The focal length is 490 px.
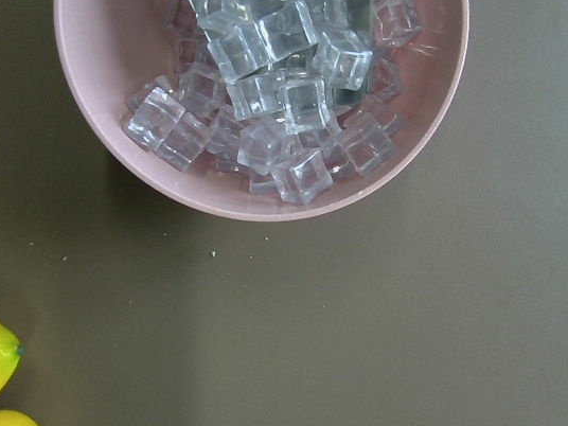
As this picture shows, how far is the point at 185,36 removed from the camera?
1.004ft

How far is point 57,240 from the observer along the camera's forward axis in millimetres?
335

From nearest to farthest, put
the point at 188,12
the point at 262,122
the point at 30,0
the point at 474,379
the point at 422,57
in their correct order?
the point at 262,122 → the point at 422,57 → the point at 188,12 → the point at 30,0 → the point at 474,379

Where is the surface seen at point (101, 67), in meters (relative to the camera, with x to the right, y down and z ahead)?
(-0.096, -0.077, 0.259)

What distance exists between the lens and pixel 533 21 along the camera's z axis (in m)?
0.337

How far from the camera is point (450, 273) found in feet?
1.134

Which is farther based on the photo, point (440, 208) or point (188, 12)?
point (440, 208)

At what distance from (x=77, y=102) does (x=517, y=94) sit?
28.5 centimetres

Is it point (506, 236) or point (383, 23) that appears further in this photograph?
point (506, 236)

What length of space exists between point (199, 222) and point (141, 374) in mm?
112

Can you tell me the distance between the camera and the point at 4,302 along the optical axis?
1.101ft

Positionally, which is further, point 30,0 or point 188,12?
point 30,0

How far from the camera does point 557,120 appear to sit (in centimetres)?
34.2

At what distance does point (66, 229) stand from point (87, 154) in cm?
5.3

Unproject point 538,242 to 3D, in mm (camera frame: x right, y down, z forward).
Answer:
(183, 21, 346)

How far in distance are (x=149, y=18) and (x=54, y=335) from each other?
21.8 centimetres

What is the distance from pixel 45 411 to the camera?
0.341m

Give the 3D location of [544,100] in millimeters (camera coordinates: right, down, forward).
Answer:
(185, -80, 341)

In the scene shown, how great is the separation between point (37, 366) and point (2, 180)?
0.127 metres

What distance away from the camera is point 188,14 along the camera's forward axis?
0.988ft

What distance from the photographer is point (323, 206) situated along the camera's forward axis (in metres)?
0.246

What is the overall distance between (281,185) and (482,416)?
0.234m

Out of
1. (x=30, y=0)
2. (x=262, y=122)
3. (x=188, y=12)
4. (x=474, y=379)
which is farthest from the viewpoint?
(x=474, y=379)
